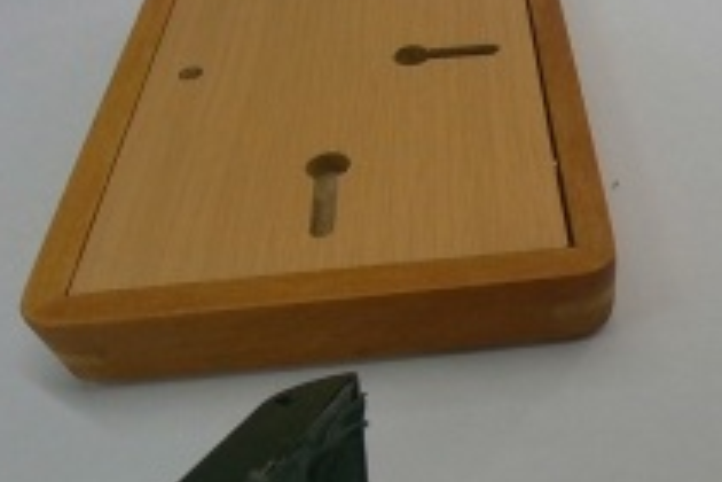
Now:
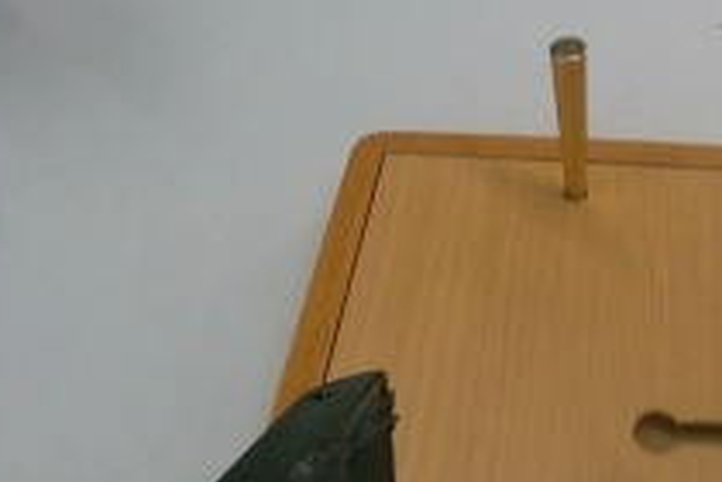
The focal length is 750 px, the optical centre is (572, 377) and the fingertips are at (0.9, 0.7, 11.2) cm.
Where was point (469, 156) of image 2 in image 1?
out of view
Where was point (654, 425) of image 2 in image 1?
[410, 52]
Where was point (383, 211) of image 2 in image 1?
out of view
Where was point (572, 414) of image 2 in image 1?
[346, 54]
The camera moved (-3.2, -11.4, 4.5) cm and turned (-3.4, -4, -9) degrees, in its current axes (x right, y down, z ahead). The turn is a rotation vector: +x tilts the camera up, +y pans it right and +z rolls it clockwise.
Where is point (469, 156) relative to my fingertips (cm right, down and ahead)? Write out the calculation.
In image 1: out of view, so can't triangulate
Estimated depth ≈ 19.2 cm
Right of the camera = (x - centre x) * depth / focal length = (469 - 572) * 19.2 / 750 = -2.6 cm
Down from the camera = (y - centre y) * depth / focal length = (156 - 377) * 19.2 / 750 = -5.7 cm
Offset = (right, down, depth) - fingertips = (-2.6, -5.7, 19.2) - (0.9, 0.7, 11.2) = (-3.5, -6.4, 8.0) cm
Between the fingers? no
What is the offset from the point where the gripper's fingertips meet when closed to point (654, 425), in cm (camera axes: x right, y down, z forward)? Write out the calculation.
In image 1: (410, 52)
Lens distortion: small
Without the rotation = (410, 52) rotated by (3.4, 4, 9) degrees = (517, -16)
Shift in y = -16 - 425 = -441 px
Pixels from centre = -16 - 377 = -393 px
Depth = (focal length * move down - pixels from centre * move ahead) / shift = (750 * (-11.4) - (-393) * 4.5) / (-441) = (-8550 - (-1768.5)) / (-441) = -6781.5 / (-441) = 15.4 cm
Right of the camera = (x - centre x) * depth / focal length = (654 - 572) * 15.4 / 750 = 1.7 cm
Down from the camera = (y - centre y) * depth / focal length = (425 - 377) * 15.4 / 750 = 1.0 cm
Offset = (right, down, depth) - fingertips = (1.7, 1.0, 15.4) - (0.9, 0.7, 11.2) = (0.8, 0.3, 4.2) cm
Between the fingers? no
